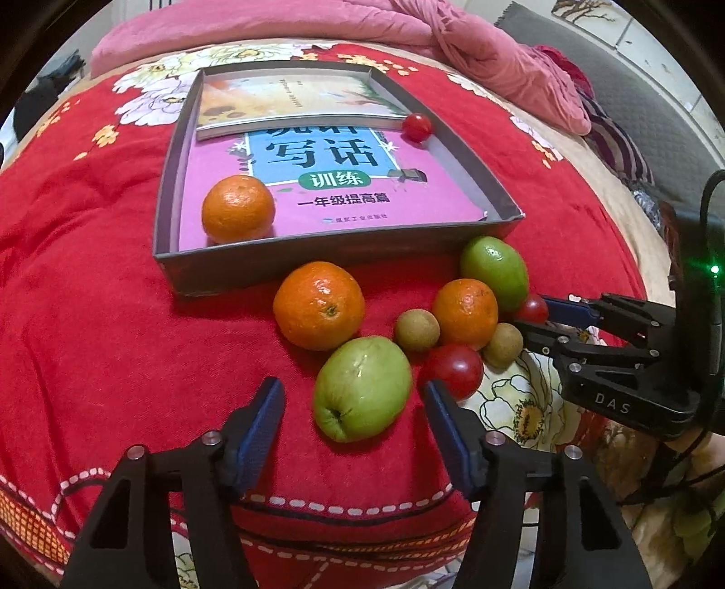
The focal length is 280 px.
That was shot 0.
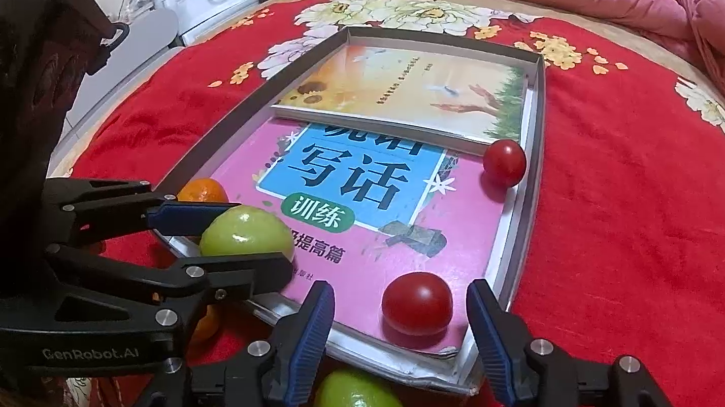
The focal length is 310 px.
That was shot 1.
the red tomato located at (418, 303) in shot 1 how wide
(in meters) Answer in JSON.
{"value_m": 0.031}
